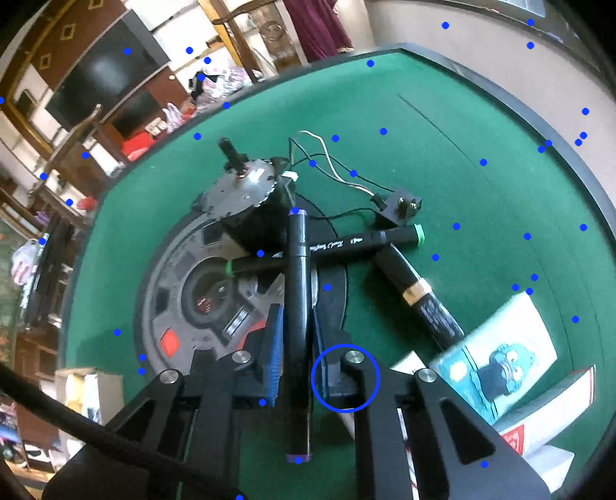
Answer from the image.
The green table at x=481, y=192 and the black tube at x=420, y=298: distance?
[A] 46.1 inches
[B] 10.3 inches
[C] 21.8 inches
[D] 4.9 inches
D
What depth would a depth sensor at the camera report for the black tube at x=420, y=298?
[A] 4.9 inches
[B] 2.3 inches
A
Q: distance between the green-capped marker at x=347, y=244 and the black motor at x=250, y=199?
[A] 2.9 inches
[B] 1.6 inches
A
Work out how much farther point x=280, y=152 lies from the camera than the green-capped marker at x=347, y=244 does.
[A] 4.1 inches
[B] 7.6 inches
A
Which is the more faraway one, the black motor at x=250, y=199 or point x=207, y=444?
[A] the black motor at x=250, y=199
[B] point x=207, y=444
A
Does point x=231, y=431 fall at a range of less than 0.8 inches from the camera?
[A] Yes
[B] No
B
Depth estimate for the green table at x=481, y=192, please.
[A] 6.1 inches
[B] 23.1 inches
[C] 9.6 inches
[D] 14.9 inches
A
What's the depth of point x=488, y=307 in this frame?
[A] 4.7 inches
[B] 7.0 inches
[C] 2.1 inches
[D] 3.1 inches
A
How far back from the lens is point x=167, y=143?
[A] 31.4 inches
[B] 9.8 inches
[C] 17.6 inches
C
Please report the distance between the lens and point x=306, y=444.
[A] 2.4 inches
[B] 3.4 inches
B
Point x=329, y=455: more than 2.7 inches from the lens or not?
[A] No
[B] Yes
B
